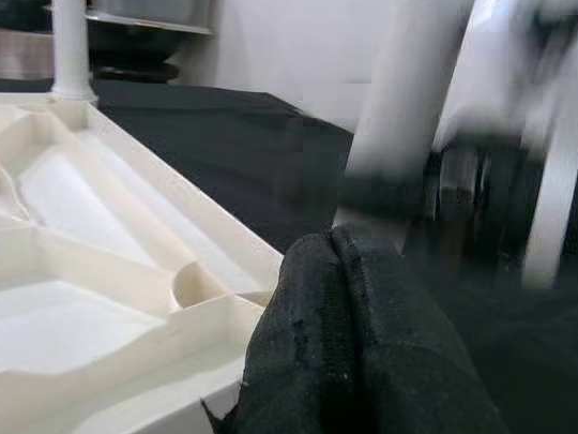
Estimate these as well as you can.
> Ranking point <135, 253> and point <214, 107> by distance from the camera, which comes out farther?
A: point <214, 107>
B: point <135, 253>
A: point <214, 107>
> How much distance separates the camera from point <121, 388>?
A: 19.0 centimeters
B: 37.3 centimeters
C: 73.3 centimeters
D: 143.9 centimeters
A: 19.0 centimeters
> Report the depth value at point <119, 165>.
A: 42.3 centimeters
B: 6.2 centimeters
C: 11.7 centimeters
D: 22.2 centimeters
A: 42.3 centimeters
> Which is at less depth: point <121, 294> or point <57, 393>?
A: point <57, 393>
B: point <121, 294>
A: point <57, 393>
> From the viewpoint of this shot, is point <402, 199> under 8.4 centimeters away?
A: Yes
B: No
B: No
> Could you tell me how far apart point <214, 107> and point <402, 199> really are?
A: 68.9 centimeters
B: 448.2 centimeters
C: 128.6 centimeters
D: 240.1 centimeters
A: 68.9 centimeters
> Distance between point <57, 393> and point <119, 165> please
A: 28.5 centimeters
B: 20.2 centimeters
A: 28.5 centimeters
